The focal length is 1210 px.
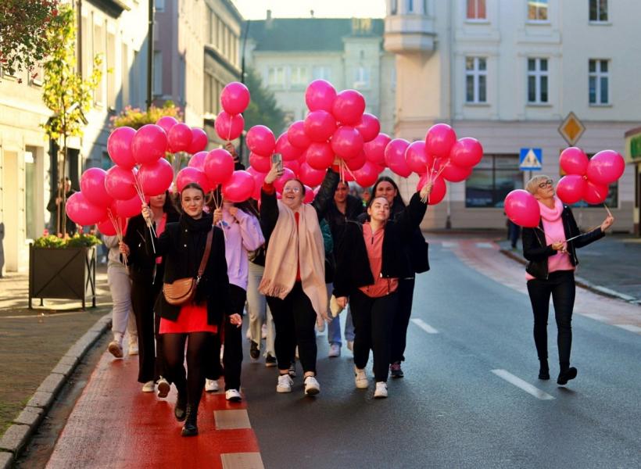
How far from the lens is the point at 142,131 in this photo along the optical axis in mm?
9219

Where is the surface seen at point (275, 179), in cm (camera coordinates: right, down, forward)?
(-37, -46, 1002)

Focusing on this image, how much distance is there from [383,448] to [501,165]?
4839 centimetres

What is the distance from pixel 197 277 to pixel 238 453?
141cm

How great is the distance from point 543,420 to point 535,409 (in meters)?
0.49

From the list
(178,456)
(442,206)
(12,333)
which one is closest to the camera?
(178,456)

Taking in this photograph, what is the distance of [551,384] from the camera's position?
34.7 ft

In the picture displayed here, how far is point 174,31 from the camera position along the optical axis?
171ft

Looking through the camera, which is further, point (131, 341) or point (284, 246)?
point (131, 341)

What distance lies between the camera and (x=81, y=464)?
7.64m

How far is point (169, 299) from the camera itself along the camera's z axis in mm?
8555

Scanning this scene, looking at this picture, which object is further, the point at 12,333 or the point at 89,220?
the point at 12,333

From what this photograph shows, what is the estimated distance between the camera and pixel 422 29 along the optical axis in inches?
2172

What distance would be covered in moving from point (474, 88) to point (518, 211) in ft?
151

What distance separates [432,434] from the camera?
8320mm

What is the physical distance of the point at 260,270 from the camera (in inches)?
472

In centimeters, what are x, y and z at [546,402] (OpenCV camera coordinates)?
(179, 133, 962)

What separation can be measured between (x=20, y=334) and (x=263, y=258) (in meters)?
4.38

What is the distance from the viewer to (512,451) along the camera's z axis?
7.68m

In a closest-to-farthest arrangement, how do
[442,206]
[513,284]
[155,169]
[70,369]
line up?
[155,169]
[70,369]
[513,284]
[442,206]

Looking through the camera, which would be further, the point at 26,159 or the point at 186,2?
the point at 186,2

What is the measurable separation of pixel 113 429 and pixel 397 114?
53616 millimetres

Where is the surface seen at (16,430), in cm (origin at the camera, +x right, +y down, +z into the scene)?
(-209, 135, 833)
